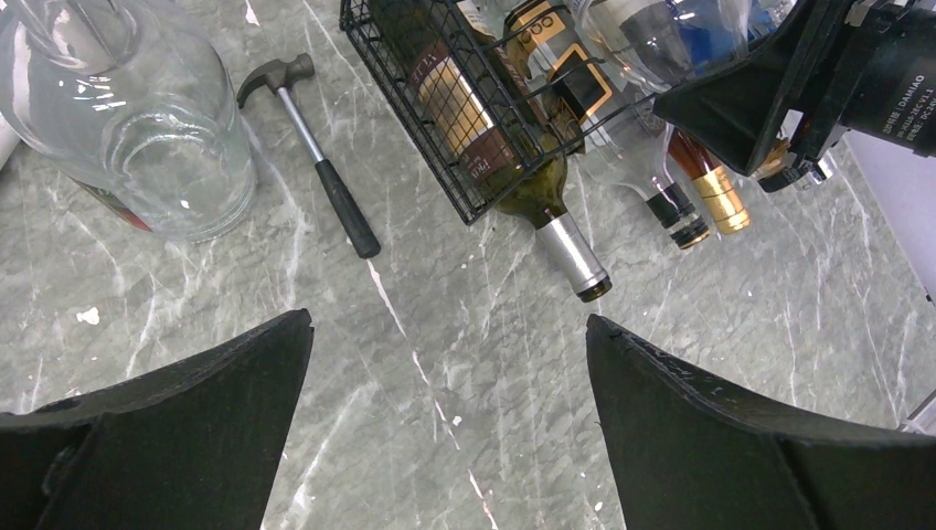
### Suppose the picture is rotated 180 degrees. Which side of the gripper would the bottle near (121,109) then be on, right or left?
right

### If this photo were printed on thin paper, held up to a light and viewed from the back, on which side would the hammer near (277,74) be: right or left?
right

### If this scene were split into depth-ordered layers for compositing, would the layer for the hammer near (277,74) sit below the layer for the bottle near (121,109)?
yes

